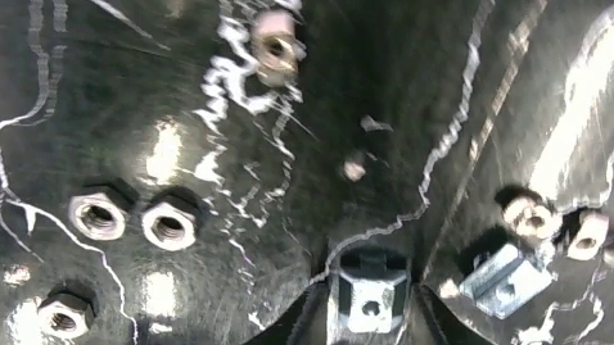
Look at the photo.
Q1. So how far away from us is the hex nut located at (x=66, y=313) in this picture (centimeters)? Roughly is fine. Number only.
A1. 15

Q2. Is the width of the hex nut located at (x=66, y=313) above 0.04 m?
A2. No

